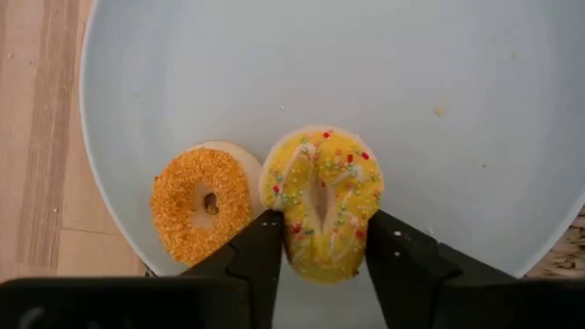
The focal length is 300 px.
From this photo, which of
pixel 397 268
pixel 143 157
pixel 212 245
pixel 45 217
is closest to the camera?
pixel 397 268

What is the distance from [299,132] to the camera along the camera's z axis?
0.318 feet

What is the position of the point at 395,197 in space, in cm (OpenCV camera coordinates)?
(3.7, 1.2, 10.9)

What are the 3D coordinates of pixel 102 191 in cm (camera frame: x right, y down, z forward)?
(-7.4, 1.0, 11.4)

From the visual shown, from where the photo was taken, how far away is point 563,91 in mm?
93

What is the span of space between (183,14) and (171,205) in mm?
85

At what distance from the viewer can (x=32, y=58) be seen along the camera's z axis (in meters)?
0.153

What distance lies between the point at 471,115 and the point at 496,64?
0.066 feet

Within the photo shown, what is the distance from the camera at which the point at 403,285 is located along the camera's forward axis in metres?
0.074

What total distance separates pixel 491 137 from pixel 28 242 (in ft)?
0.706

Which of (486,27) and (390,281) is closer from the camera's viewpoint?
(390,281)

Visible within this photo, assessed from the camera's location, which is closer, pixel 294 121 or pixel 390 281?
pixel 390 281

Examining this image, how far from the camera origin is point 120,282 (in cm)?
3.5

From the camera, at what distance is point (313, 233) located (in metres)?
0.092

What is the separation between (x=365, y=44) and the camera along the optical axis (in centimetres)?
11.6

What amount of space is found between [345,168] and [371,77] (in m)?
0.046

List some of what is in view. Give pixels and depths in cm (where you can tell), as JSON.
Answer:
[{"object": "yellow sprinkled donut", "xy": [319, 197], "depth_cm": 9.6}, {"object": "orange donut", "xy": [203, 203], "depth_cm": 10.8}, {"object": "ring", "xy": [285, 228]}]

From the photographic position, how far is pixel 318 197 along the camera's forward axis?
0.314ft
